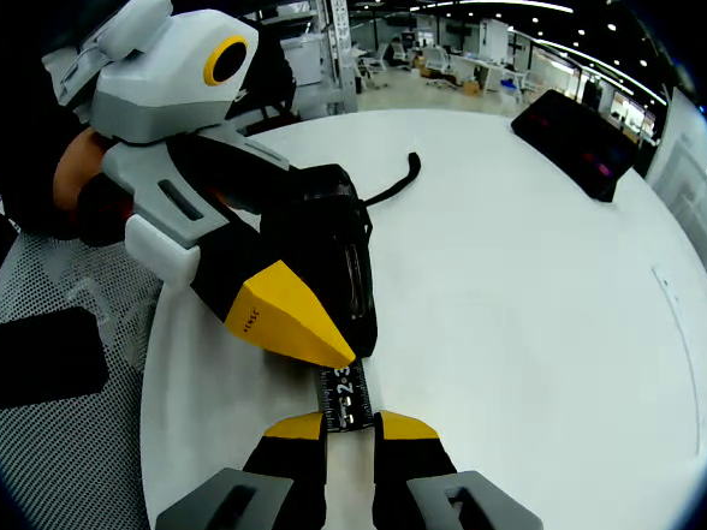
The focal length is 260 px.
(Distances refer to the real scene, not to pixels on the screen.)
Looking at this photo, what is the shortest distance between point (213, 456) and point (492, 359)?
0.604 feet

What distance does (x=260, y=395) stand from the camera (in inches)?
5.16

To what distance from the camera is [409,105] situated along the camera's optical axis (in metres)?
2.408

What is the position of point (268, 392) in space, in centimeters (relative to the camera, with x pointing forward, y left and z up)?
(13.2, 5.1, -7.5)

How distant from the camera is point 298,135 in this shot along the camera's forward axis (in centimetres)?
37.1

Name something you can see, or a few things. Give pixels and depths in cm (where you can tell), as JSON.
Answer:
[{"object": "tablet", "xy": [577, 130]}, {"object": "tape measure", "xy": [345, 397], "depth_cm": 10.6}, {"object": "strap", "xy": [414, 170], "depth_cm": 25.2}]

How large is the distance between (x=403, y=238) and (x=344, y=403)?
13.4 centimetres

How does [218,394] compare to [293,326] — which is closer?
[293,326]

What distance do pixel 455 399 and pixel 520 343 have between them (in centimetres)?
6.0

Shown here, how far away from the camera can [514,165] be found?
0.895 feet

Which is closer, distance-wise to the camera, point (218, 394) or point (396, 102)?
point (218, 394)

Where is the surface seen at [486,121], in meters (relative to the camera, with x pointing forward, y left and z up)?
(0.380, -0.249, 0.277)

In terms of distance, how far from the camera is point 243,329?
0.300 feet

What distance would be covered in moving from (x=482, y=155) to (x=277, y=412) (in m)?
0.357

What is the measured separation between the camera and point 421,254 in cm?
18.8

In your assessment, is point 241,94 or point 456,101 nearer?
point 241,94

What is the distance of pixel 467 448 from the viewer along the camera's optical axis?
4.01 inches

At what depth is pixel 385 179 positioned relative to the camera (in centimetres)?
25.6
